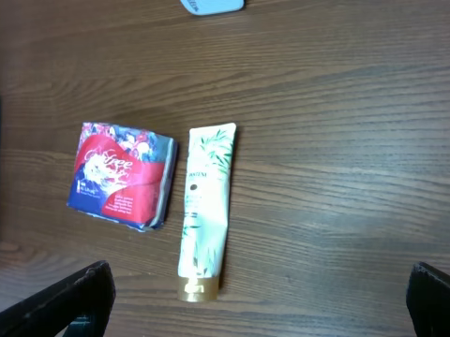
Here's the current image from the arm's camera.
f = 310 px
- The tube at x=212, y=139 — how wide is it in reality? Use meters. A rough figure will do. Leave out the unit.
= 0.05
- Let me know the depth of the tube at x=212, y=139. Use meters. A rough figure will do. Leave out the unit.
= 0.38
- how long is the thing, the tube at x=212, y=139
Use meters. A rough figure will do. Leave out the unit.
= 0.21
